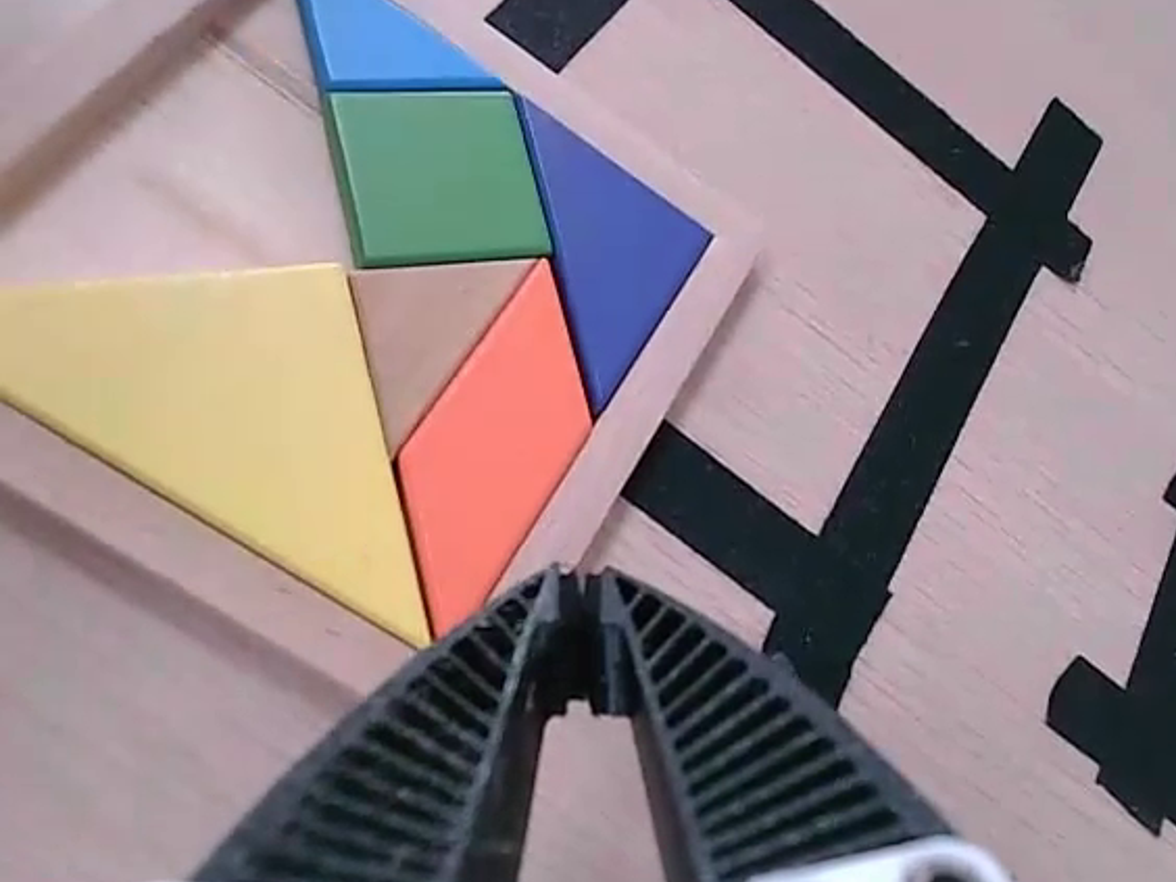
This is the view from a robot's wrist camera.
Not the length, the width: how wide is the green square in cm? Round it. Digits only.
4
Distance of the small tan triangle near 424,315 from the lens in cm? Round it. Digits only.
17
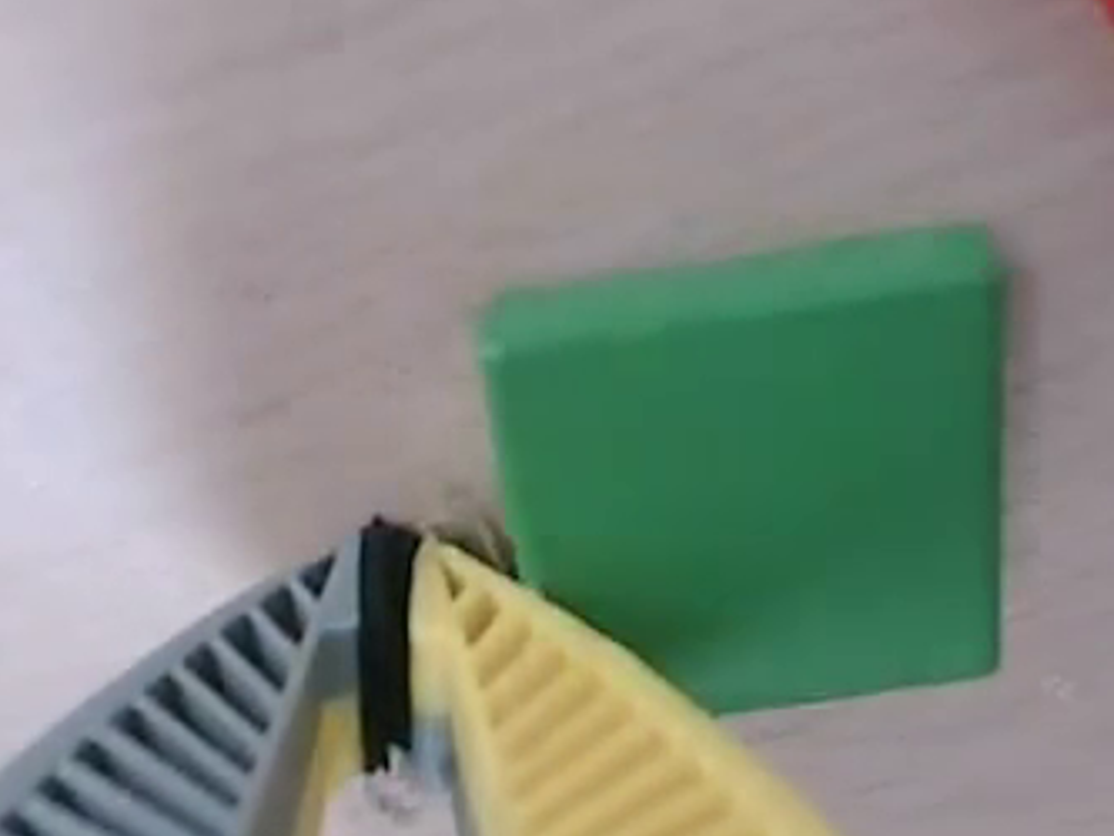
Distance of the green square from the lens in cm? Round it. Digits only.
12
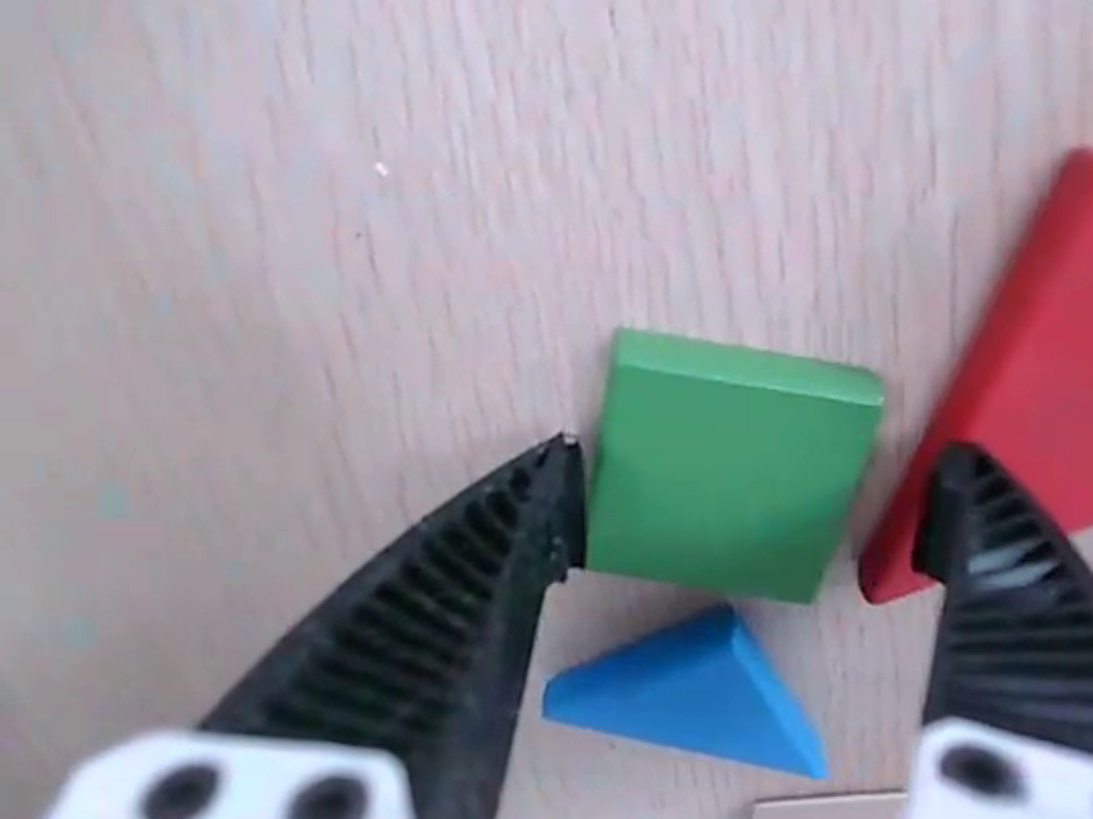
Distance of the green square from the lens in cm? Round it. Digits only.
12
